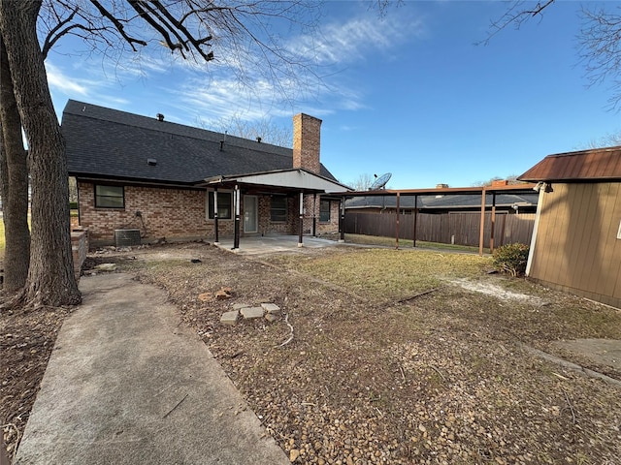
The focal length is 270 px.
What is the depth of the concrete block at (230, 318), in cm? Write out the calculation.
Edges: (220, 317), (238, 317)
True span ≈ 24.1 cm
Apparent span = 238 - 220 = 18 px
Distance from the camera = focal length * true span / apparent span = 270 * 24.1 / 18 = 361.5 cm
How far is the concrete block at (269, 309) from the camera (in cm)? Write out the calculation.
Edges: (261, 306), (280, 309)
True span ≈ 28.5 cm
Apparent span = sqrt((280 - 261)^2 + (309 - 306)^2) = 19 px
Distance from the camera = focal length * true span / apparent span = 270 * 28.5 / 19 = 405.0 cm
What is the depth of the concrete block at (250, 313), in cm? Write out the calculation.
Edges: (240, 313), (264, 311)
True span ≈ 33.9 cm
Apparent span = sqrt((264 - 240)^2 + (313 - 311)^2) = 24 px
Distance from the camera = focal length * true span / apparent span = 270 * 33.9 / 24 = 381.4 cm
